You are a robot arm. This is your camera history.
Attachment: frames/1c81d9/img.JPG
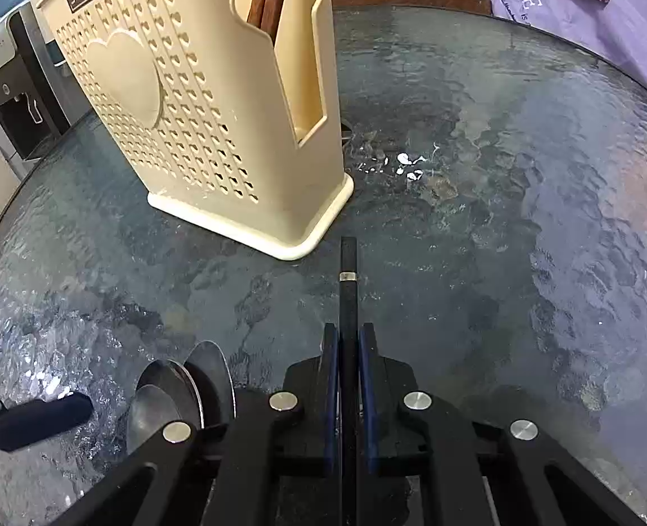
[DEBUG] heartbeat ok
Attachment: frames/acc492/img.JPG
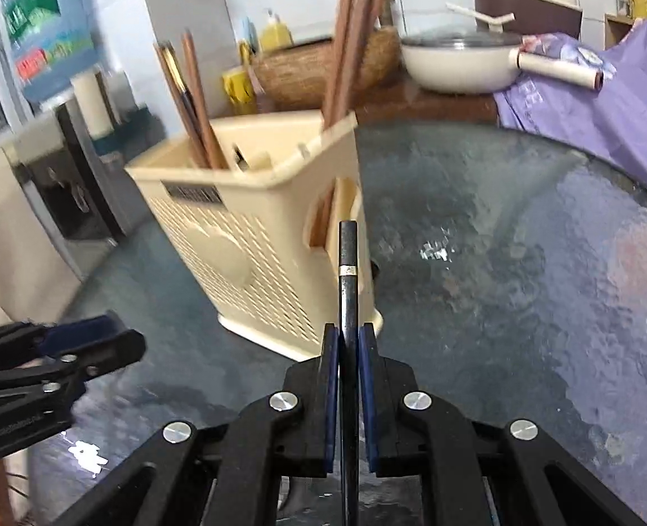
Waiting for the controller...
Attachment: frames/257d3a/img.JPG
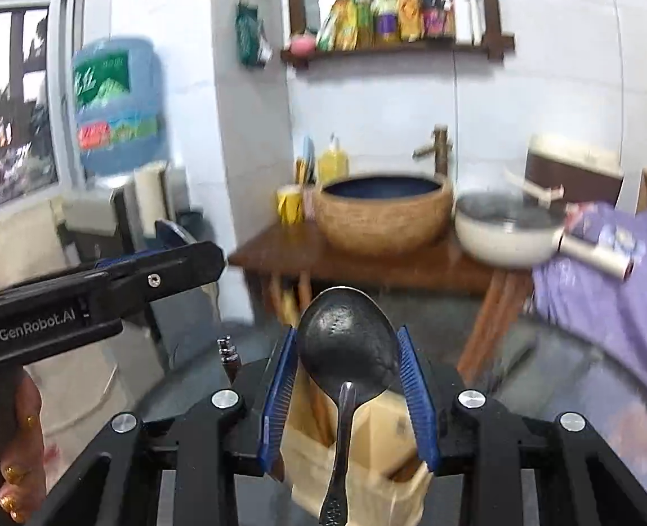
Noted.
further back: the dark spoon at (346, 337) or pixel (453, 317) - pixel (453, 317)
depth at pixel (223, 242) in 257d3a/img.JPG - 102.4 centimetres
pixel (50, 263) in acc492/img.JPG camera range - 91.1 centimetres
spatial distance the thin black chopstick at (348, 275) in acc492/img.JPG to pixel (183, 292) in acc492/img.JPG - 27.4 centimetres
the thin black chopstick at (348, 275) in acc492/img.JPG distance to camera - 12.8 centimetres
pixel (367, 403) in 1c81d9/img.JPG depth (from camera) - 8.1 centimetres
